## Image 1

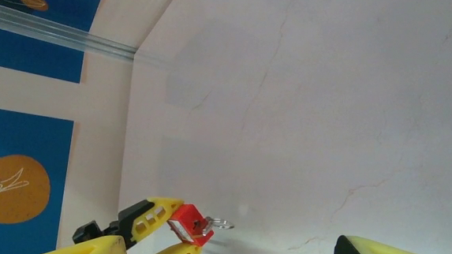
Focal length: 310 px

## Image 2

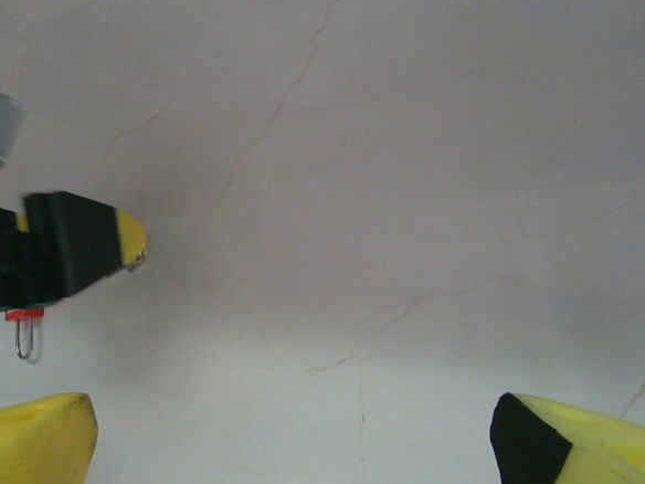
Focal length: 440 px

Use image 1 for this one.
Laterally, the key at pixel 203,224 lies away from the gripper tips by 1 in to the left.
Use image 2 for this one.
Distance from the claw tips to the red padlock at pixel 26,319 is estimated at 18 in.
